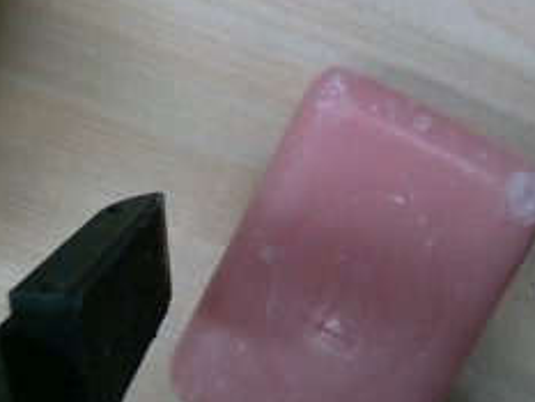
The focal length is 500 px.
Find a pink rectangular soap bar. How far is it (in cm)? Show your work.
Location: (396, 219)
Edges: (241, 223), (471, 343)
Size in pixels = √((471 − 241)² + (343 − 223)²) = 259 px
Real size ≈ 4.9 cm
Depth = focal length × real size ÷ size in pixels = 500 × 4.9 ÷ 259 = 9.5 cm
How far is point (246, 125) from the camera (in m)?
0.124
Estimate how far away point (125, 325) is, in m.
0.075
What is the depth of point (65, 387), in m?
0.064
